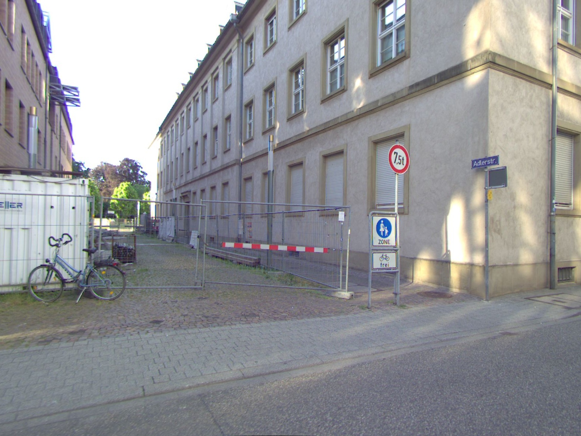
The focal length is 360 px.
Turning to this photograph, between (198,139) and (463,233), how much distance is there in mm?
24325

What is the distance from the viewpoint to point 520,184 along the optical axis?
29.2 feet

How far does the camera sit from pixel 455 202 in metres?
8.72

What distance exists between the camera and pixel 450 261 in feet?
28.8

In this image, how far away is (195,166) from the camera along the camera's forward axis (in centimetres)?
2986

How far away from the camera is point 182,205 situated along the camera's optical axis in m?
34.0

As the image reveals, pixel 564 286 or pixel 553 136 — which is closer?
pixel 564 286

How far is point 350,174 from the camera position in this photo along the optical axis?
12.2 meters

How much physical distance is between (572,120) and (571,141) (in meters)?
0.70

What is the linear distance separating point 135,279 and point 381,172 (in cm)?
759

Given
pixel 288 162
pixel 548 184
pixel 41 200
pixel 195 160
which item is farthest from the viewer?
pixel 195 160

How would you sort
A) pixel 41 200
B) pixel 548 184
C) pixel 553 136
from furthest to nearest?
pixel 553 136
pixel 548 184
pixel 41 200

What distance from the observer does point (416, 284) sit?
8.99 m

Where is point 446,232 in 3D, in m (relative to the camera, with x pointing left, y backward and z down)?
(-3.80, -8.94, 0.34)

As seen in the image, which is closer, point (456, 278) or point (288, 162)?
point (456, 278)

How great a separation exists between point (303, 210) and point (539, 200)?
7993mm

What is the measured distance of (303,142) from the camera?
14979 millimetres

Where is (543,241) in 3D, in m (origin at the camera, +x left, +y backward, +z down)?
(-6.47, -9.47, 0.57)

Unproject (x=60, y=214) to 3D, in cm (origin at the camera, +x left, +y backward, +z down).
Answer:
(484, -730, -7)

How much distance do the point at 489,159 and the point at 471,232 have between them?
63.7 inches

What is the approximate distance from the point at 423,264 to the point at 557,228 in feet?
12.4

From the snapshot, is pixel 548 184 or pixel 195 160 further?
pixel 195 160

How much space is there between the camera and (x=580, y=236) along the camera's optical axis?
10.2 m
